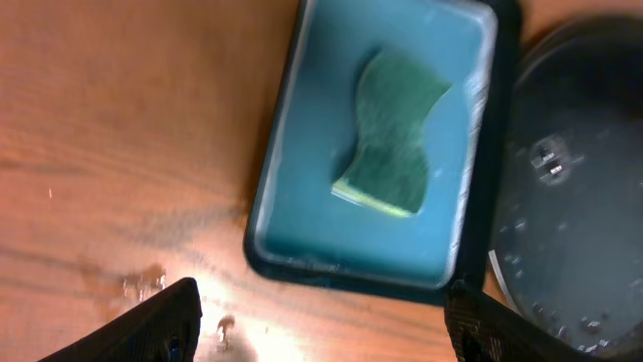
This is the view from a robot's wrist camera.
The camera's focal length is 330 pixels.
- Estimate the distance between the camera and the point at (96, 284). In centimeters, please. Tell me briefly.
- Close to 23.0 cm.
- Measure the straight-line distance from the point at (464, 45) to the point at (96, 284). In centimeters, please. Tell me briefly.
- Around 35.5 cm, point to point.
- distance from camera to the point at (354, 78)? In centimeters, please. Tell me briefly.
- Around 27.3 cm.
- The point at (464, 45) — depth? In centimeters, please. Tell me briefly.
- About 29.3 cm from the camera.
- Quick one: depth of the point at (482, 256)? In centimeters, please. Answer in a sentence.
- That's 26.7 cm.
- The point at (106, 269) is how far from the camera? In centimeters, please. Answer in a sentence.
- That's 23.2 cm.
